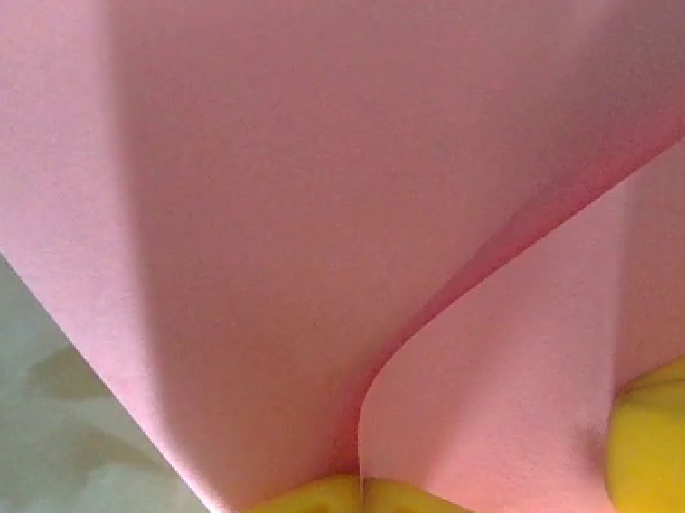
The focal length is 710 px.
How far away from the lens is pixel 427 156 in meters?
0.087

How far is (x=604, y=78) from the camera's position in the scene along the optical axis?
9.1cm

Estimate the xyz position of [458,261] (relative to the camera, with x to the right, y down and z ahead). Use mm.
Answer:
(15, 1, 91)

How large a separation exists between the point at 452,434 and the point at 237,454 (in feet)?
0.092

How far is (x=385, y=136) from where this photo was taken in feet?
0.282

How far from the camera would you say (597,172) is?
0.305 feet

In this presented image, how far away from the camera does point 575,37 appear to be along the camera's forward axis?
8.9 cm

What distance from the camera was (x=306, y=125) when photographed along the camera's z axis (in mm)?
84

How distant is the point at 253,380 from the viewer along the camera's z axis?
3.46 inches

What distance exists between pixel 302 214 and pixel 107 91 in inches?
1.01

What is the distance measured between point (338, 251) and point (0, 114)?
0.040 m

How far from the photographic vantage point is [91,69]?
3.06 inches

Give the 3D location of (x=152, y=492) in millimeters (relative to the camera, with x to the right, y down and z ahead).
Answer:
(-24, 29, 88)

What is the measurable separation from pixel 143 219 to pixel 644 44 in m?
0.067

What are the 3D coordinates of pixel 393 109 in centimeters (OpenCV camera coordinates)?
(0.6, -1.8, 8.5)

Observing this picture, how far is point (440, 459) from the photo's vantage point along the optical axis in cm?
9.4

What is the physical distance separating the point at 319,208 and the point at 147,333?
0.025m

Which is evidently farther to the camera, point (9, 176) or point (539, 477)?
point (539, 477)
